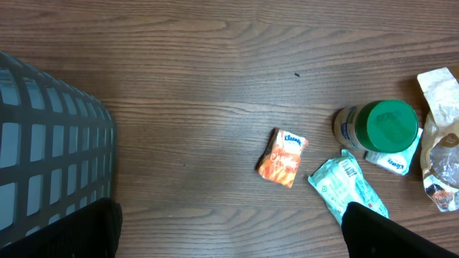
**Question:** what's the side-to-side gap from the fingers to the green-lidded jar
I need it in cm.
**Answer:** right by 17.6 cm

**Question:** teleop check: sideways distance from claw to the orange tissue pack (cm)?
**Answer:** right by 7.0 cm

**Question:** Work out how far the gripper fingertips are from the grey basket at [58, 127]. I need it in cm.
**Answer:** 17.7 cm

**Question:** How far in front of the tool tip does the orange tissue pack sit along the tool axis, ignoring sideways offset (cm)?
**Answer:** 20.2 cm

